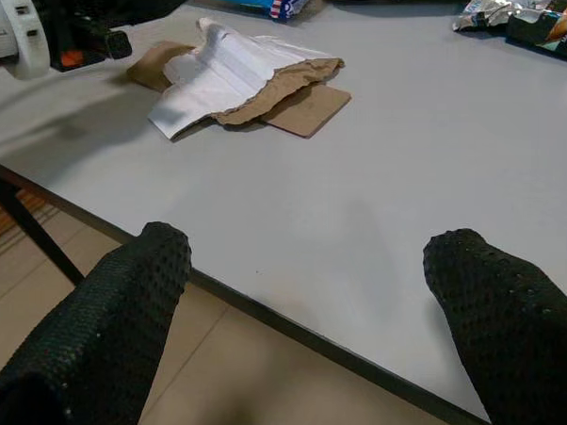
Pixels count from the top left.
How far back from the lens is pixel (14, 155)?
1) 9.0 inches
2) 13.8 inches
1
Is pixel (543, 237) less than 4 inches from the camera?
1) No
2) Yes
1
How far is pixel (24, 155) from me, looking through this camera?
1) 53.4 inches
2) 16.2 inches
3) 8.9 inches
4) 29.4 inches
3
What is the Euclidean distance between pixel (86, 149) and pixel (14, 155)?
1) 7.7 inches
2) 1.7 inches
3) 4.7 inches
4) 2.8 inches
2
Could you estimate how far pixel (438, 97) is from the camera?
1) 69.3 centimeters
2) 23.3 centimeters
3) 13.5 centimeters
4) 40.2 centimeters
2
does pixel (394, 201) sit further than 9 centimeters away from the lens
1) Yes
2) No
1
